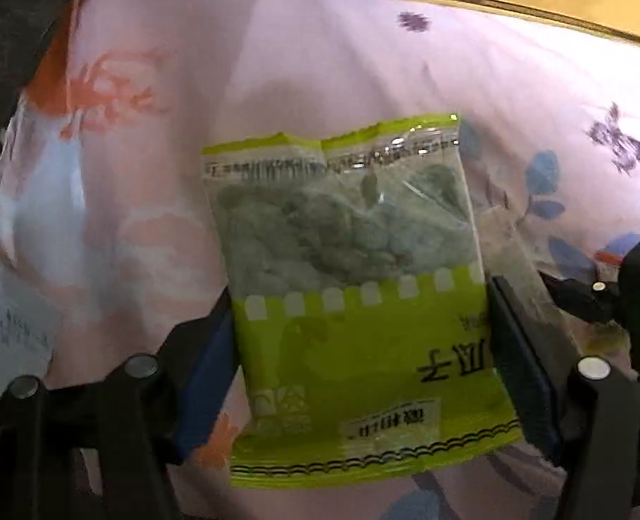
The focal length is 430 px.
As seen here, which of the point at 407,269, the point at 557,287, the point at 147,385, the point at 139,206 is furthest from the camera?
the point at 139,206

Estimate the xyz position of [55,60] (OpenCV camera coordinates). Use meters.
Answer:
(-0.213, -0.142, 0.268)

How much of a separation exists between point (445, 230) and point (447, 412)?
48 mm

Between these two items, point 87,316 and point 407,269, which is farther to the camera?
point 87,316

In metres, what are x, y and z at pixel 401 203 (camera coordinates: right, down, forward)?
(0.019, -0.013, 0.102)

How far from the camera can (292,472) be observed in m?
0.106

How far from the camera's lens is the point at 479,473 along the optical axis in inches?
8.21

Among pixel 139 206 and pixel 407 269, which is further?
pixel 139 206

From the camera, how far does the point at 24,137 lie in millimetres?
251

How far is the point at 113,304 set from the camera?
0.743 feet

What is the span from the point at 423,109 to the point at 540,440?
25.1 cm

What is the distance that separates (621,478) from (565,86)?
34.2cm

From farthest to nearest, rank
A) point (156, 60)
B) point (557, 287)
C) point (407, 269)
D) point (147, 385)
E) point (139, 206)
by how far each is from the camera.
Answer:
point (156, 60) > point (139, 206) > point (557, 287) > point (407, 269) > point (147, 385)

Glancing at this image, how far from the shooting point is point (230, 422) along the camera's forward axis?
212 millimetres

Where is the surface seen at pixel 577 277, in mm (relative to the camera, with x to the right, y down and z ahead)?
(165, 18, 248)

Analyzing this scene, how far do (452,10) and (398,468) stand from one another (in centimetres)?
35.0

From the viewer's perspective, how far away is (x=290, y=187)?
4.21 inches

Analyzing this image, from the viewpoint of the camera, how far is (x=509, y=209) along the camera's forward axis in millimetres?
259

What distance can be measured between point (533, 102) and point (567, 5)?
115 millimetres

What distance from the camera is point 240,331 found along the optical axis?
4.17 inches

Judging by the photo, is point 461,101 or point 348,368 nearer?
point 348,368

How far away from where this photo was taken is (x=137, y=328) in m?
0.224

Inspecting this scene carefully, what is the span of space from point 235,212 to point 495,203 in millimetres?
203
